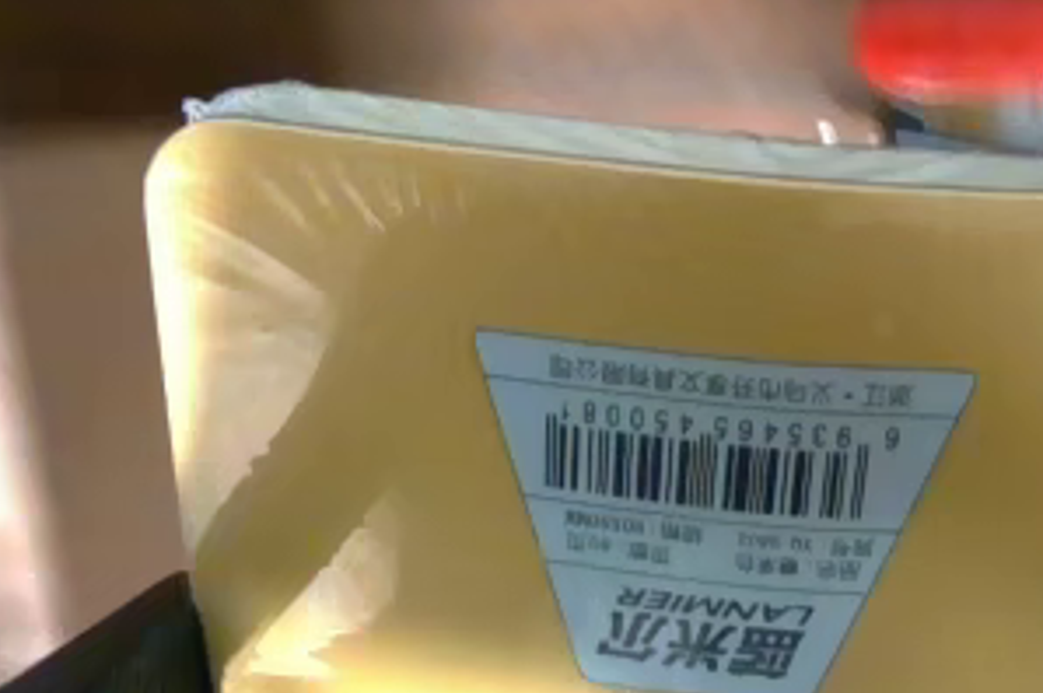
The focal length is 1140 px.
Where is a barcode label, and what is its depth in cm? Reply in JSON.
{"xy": [705, 474], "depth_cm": 7.5}
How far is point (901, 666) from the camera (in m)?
0.079
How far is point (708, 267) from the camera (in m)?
0.071
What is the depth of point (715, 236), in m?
0.071
